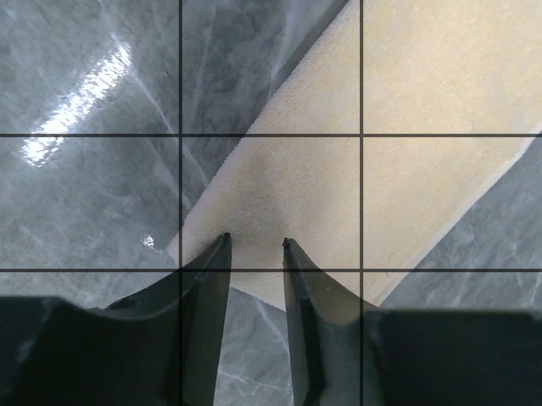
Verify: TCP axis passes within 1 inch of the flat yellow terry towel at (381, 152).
Nope.
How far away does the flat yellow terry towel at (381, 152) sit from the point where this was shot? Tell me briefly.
The flat yellow terry towel at (381, 152) is at a depth of 6 inches.
